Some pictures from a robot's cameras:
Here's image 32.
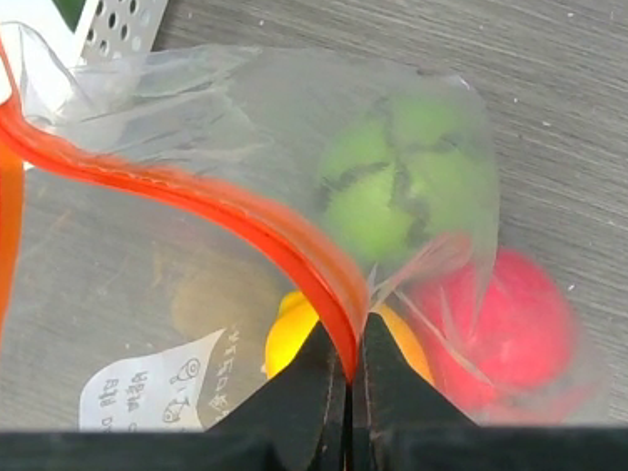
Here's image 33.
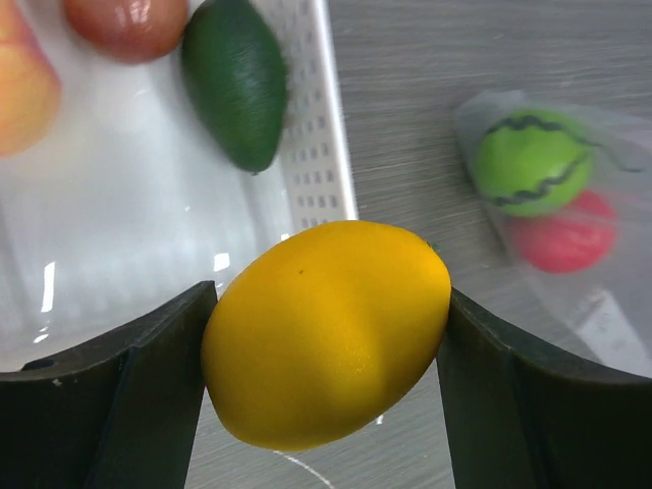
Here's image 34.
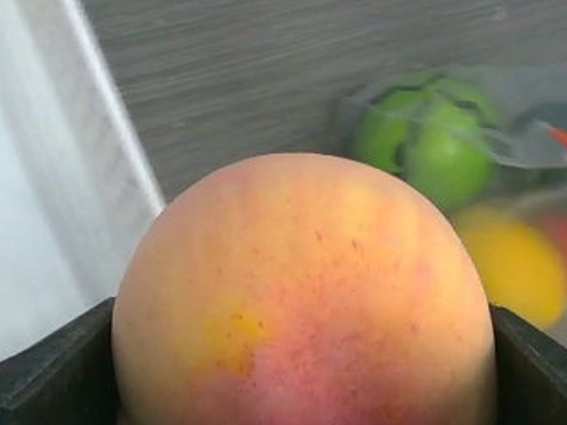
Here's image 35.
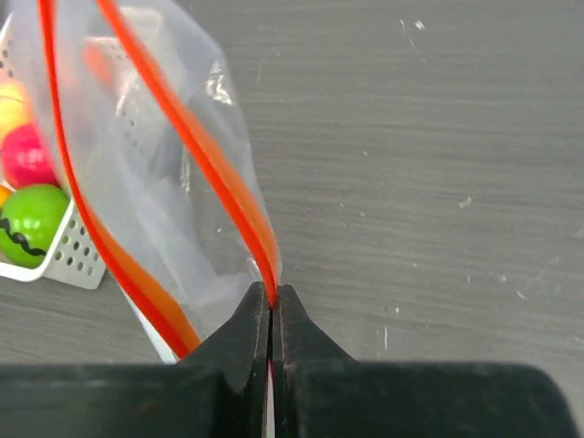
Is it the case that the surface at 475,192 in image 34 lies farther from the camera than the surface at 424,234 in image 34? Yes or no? Yes
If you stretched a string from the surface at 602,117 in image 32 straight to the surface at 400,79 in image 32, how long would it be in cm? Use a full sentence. A string stretched from the surface at 602,117 in image 32 to the surface at 400,79 in image 32 would measure 11.4 cm.
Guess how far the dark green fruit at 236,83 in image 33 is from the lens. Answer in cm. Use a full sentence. From where the picture was taken, the dark green fruit at 236,83 in image 33 is about 21.3 cm away.
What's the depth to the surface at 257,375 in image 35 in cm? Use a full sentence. As far as I can tell, the surface at 257,375 in image 35 is 7.1 cm from the camera.
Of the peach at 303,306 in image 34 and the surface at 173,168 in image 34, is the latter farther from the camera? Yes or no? Yes
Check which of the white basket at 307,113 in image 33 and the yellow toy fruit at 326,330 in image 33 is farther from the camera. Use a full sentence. Between the white basket at 307,113 in image 33 and the yellow toy fruit at 326,330 in image 33, the greater distance from the camera belongs to the white basket.
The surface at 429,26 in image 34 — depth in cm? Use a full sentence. Measured from the camera, the surface at 429,26 in image 34 is 46.7 cm away.
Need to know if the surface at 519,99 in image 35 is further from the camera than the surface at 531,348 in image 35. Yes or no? Yes
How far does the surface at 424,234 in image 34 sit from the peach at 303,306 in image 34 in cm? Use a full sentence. The straight-line distance between the peach at 303,306 in image 34 and the surface at 424,234 in image 34 is 2.6 cm.
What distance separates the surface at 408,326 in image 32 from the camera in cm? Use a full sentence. The surface at 408,326 in image 32 sits 32.6 cm from the camera.
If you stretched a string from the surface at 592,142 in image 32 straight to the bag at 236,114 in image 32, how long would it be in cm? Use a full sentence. The actual distance between the surface at 592,142 in image 32 and the bag at 236,114 in image 32 is close to 20.0 cm.
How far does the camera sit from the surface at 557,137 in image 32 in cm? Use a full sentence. Looking through the camera, the surface at 557,137 in image 32 is about 35.5 cm away.
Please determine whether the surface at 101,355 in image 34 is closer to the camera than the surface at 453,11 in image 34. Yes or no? Yes
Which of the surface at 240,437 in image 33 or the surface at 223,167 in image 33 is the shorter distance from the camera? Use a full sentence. Between the surface at 240,437 in image 33 and the surface at 223,167 in image 33, the one that comes first in depth is the surface at 240,437 in image 33.
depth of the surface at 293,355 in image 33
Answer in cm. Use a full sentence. The depth of the surface at 293,355 in image 33 is 10.2 cm.
